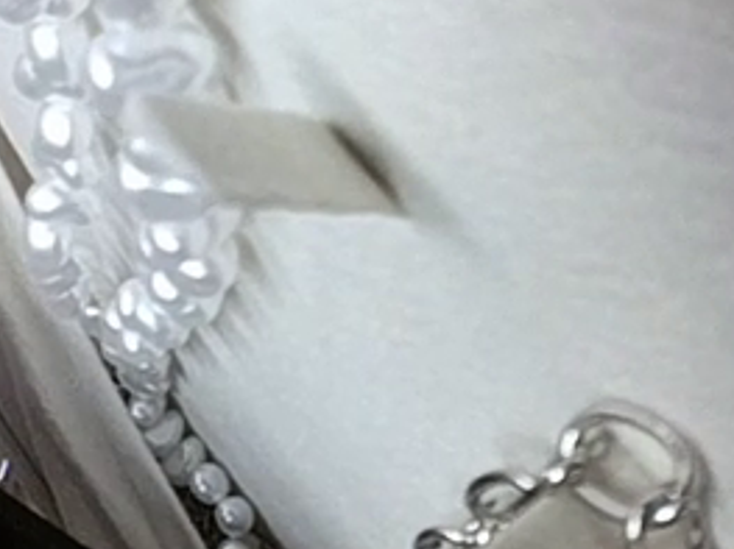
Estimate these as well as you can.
does the spot at pixel (344, 227) exceed 5 centimeters in distance from the camera

yes

does the spot at pixel (180, 452) exceed 20 centimeters in distance from the camera

no

does the spot at pixel (350, 380) exceed 6 centimeters in distance from the camera

yes

does the spot at pixel (230, 458) exceed 5.3 centimeters in distance from the camera

yes

does the spot at pixel (129, 23) exceed 4 centimeters in distance from the camera

yes

